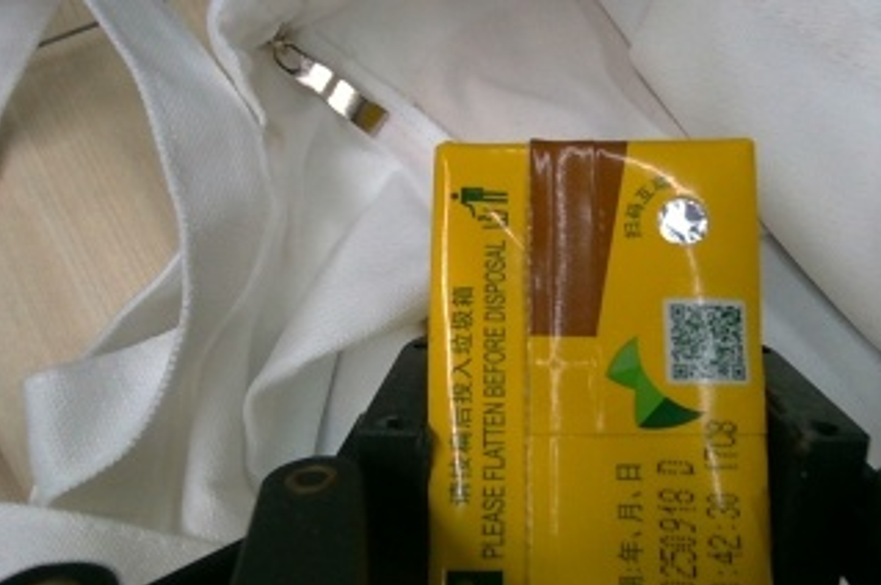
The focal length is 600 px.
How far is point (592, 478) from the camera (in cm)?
7.0
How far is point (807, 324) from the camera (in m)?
0.183
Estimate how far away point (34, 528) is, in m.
0.116
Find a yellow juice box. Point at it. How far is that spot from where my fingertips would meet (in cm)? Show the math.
Where the fingertips would meet: pixel (571, 377), depth ≈ 11.2 cm
Yellow juice box: pixel (600, 498), depth ≈ 7.0 cm
Ahead = object depth − fingertip depth = 7.0 − 11.2 = -4.2 cm
Right of the fingertips ≈ 0.0 cm
Down from the fingertips ≈ 1.1 cm
Total distance = √(ahead² + right² + down²) = √((-4.2)² + 0.0² + 1.1²) = 4.3 cm
